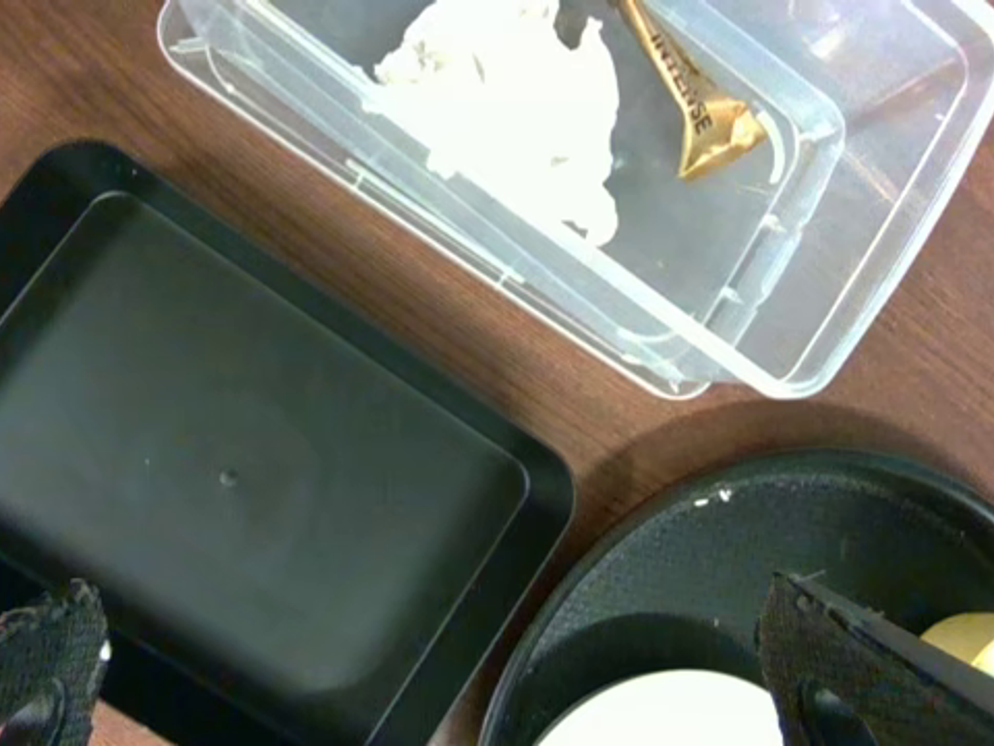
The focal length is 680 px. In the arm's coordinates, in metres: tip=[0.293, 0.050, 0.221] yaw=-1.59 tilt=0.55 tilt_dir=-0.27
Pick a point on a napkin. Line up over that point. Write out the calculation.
Napkin: at (510, 94)
Spot straight below the gripper: (364, 481)
Gap right in the picture: about 0.064 m
Gap up in the picture: about 0.182 m
Picture right, in the arm's axes = (cos(yaw), sin(yaw)) = (cos(-1.59), sin(-1.59)) = (-0.019, -1.000)
Picture up, in the arm's axes = (-sin(yaw), cos(yaw)) = (1.000, -0.019)
Move = gap right * picture right + gap up * picture up = 0.064 * (-0.019, -1.000) + 0.182 * (1.000, -0.019) = (0.181, -0.067) m
Goal = tip + move = (0.293, 0.050) + (0.181, -0.067) = (0.474, -0.017) m
Distance to move = sqrt(0.181^2 + (-0.067)^2) = 0.193 m
Lined up before the move (within 0.02 m)? 0.193 >= 0.02, so no
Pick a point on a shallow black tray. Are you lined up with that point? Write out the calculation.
Shallow black tray: at (230, 477)
Spot straight below the gripper: (364, 481)
Gap right in the picture: about -0.062 m
Gap up in the picture: about 0.002 m
Picture right, in the arm's axes = (cos(yaw), sin(yaw)) = (cos(-1.59), sin(-1.59)) = (-0.019, -1.000)
Picture up, in the arm's axes = (-sin(yaw), cos(yaw)) = (1.000, -0.019)
Move = gap right * picture right + gap up * picture up = -0.062 * (-0.019, -1.000) + 0.002 * (1.000, -0.019) = (0.003, 0.062) m
Goal = tip + move = (0.293, 0.050) + (0.003, 0.062) = (0.296, 0.112) m
Distance to move = sqrt(0.003^2 + 0.062^2) = 0.062 m
Lined up (within 0.02 m)? 0.062 >= 0.02, so no
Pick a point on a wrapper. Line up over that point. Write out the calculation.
Wrapper: at (692, 102)
Spot straight below the gripper: (364, 481)
Gap right in the picture: about 0.155 m
Gap up in the picture: about 0.186 m
Picture right, in the arm's axes = (cos(yaw), sin(yaw)) = (cos(-1.59), sin(-1.59)) = (-0.019, -1.000)
Picture up, in the arm's axes = (-sin(yaw), cos(yaw)) = (1.000, -0.019)
Move = gap right * picture right + gap up * picture up = 0.155 * (-0.019, -1.000) + 0.186 * (1.000, -0.019) = (0.183, -0.159) m
Goal = tip + move = (0.293, 0.050) + (0.183, -0.159) = (0.476, -0.109) m
Distance to move = sqrt(0.183^2 + (-0.159)^2) = 0.242 m
Lined up before the move (within 0.02 m)? 0.242 >= 0.02, so no
